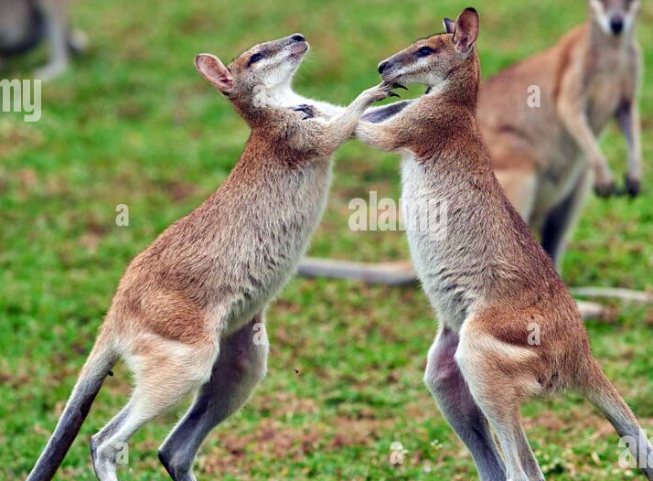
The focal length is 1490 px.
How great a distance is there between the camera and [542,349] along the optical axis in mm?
5444

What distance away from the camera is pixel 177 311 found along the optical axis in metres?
5.64

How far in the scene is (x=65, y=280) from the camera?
9012 millimetres

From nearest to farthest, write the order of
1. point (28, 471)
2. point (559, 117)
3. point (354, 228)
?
1. point (28, 471)
2. point (559, 117)
3. point (354, 228)

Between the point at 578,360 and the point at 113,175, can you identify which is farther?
the point at 113,175

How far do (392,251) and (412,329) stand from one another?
1.16 metres

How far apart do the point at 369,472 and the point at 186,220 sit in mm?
1720

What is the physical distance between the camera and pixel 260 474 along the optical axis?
6.97 metres

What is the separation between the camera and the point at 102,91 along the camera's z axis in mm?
11989

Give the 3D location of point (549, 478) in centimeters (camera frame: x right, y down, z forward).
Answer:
(102, 109, 679)

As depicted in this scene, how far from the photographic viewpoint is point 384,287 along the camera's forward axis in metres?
8.83

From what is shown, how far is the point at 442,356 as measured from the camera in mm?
5785

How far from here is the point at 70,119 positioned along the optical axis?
11.5m

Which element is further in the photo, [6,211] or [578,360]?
[6,211]

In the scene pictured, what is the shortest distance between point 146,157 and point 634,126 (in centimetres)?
379

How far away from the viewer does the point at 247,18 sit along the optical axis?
1296cm

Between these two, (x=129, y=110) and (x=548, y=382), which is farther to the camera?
(x=129, y=110)

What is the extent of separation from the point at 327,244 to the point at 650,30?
4.22 metres

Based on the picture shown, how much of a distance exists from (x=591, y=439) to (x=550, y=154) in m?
1.79

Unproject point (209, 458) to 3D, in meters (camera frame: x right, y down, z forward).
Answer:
(-0.55, 1.04, 7.14)

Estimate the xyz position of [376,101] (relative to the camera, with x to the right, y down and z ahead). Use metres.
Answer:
(0.20, -0.56, 6.00)

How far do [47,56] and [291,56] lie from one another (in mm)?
7254

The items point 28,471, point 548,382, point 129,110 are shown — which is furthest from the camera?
point 129,110
